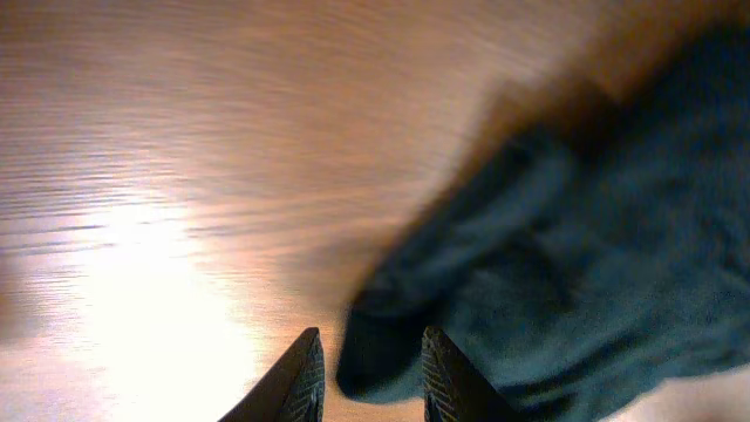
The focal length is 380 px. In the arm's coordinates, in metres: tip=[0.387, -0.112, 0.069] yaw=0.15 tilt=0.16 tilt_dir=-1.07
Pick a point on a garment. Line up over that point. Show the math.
Garment: pixel (574, 269)
Going straight down, the gripper lands at: (364, 186)
Error right in the picture ~ 0.096 m
Error up in the picture ~ -0.037 m
Picture right, in the arm's axes = (cos(yaw), sin(yaw)) = (cos(0.15), sin(0.15)) = (0.989, 0.149)
Picture up, in the arm's axes = (-sin(yaw), cos(yaw)) = (-0.149, 0.989)
Move = error right * picture right + error up * picture up = 0.096 * (0.989, 0.149) + (-0.037) * (-0.149, 0.989) = (0.100, -0.022) m
Goal = tip + move = (0.387, -0.112) + (0.100, -0.022) = (0.487, -0.134) m
Length of the move = sqrt(0.100**2 + (-0.022)**2) = 0.102 m
Lined up to begin with (within 0.02 m)? 0.102 >= 0.02, so no
